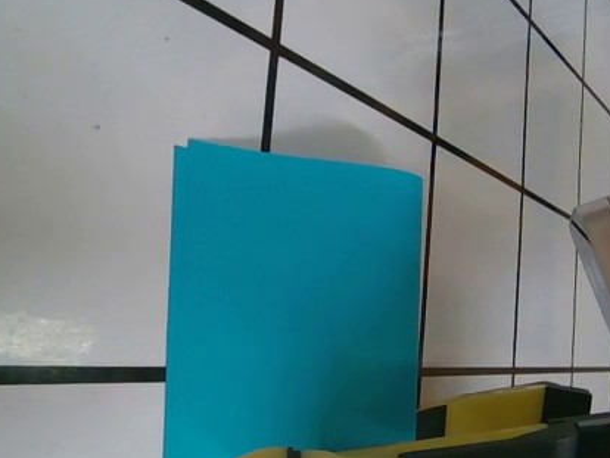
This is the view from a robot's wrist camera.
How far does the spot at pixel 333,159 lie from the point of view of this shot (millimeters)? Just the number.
203
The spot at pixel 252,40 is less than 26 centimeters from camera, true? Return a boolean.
true
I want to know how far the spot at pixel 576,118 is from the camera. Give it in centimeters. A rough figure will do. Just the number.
41
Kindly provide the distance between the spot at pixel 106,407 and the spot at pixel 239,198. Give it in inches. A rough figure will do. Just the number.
3
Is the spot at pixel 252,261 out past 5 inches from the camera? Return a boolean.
true
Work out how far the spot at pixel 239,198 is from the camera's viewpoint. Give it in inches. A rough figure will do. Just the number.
7
